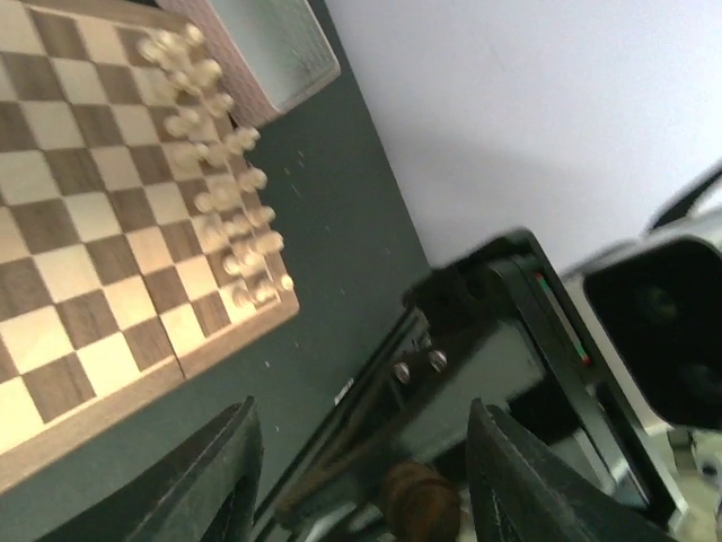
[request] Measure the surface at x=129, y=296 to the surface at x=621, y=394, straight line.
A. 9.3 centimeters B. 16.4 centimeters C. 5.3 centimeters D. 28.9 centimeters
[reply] D
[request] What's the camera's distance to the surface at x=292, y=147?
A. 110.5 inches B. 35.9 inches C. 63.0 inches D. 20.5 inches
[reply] D
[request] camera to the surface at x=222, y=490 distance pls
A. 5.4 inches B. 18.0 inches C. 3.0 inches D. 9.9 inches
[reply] C
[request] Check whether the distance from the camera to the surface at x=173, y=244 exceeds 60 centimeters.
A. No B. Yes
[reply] A
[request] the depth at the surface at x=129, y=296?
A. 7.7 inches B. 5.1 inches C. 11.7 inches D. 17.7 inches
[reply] C
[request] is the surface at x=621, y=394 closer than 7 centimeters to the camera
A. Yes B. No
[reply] B
